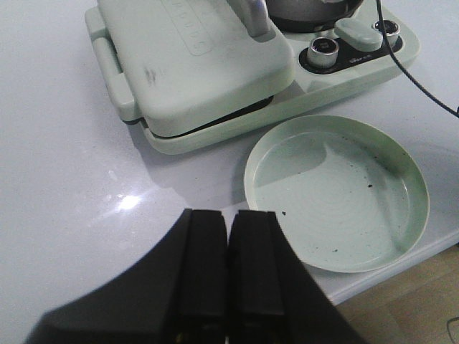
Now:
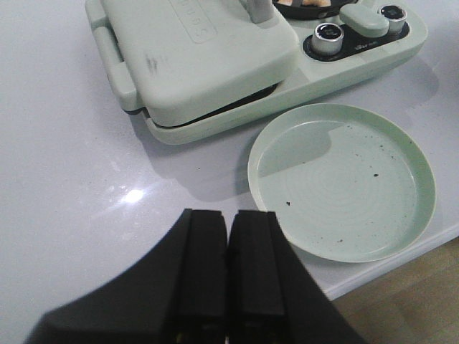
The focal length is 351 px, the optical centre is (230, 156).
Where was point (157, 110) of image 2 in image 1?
[155, 121]
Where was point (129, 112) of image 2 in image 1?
[127, 122]
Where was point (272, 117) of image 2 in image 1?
[268, 128]
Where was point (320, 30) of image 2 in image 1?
[315, 44]
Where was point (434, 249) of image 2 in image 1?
[427, 260]
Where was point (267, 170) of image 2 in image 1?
[263, 180]
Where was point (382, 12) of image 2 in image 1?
[376, 26]
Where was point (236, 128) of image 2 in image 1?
[233, 138]
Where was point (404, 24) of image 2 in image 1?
[398, 38]
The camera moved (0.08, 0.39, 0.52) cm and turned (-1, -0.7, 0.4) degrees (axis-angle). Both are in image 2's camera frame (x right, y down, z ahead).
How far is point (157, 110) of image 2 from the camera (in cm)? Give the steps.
Same point in image 1: (155, 121)
Lens distortion: small
With the camera's turn undone = (155, 121) rotated by (1, 0.7, -0.4) degrees = (159, 115)
Disparity in y = 115 - 110 = 5 px, too small to triangulate
Estimated depth ~ 32.6 cm
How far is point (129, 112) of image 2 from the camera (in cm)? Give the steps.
Same point in image 1: (127, 122)
Lens distortion: small
With the camera's turn undone = (127, 122) rotated by (1, 0.7, -0.4) degrees = (131, 117)
Disparity in y = 117 - 112 = 5 px, too small to triangulate
Estimated depth ~ 35.6 cm
